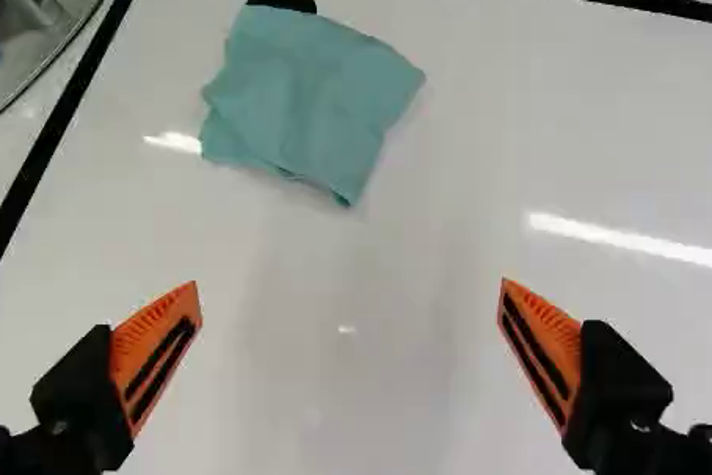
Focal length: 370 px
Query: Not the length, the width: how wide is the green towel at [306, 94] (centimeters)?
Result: about 18.8 cm
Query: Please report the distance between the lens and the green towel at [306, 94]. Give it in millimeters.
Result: about 385 mm
